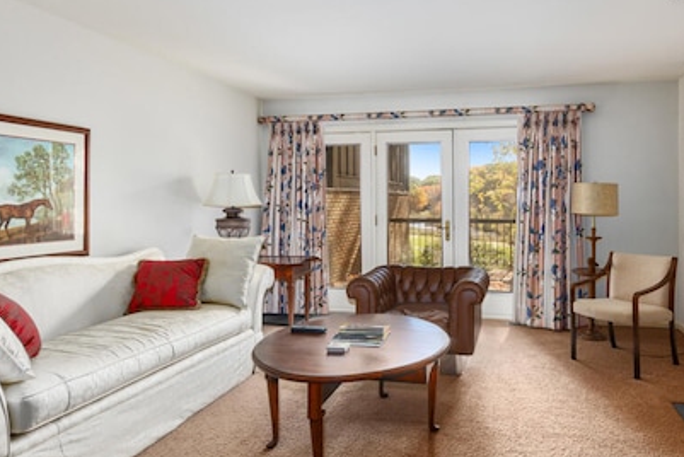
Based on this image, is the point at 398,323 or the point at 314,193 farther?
the point at 314,193

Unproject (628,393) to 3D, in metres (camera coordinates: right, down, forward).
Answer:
(1.86, 1.06, 3.16)

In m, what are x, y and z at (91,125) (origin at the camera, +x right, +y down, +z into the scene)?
(-1.70, -0.72, 3.75)

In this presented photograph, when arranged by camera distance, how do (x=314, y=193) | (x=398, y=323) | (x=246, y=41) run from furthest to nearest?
(x=314, y=193), (x=246, y=41), (x=398, y=323)

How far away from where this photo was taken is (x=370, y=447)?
266cm

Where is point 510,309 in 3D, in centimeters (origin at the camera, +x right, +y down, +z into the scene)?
(176, 84, 518)

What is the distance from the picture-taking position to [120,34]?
376cm

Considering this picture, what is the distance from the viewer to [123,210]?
407cm

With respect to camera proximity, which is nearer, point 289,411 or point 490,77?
point 289,411

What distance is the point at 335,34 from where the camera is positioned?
354 cm

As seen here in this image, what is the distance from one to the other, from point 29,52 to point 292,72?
1959 mm

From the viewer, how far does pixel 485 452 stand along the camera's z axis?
8.30 feet

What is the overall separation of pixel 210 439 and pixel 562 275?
11.3 ft

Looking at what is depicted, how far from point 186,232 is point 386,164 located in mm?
2097

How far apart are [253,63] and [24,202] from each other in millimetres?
1970

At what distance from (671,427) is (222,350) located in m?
2.68

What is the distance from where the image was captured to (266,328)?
197 inches

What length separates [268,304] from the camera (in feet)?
18.9

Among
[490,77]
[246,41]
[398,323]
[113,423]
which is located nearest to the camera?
[113,423]

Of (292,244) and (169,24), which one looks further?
(292,244)

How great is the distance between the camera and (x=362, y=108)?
18.0 ft

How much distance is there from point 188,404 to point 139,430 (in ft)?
1.27

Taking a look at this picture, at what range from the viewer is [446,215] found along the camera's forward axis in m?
5.25
